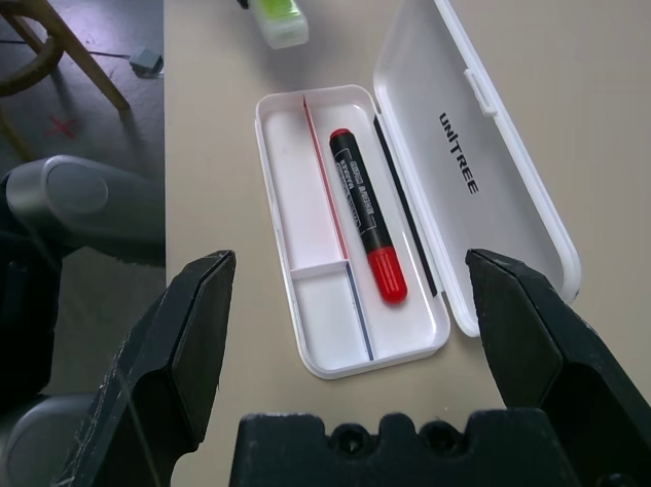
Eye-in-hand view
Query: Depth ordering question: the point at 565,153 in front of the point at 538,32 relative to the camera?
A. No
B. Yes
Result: B. Yes
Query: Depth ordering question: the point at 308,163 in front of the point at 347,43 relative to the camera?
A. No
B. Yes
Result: B. Yes
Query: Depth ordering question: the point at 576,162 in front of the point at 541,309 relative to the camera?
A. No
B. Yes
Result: A. No
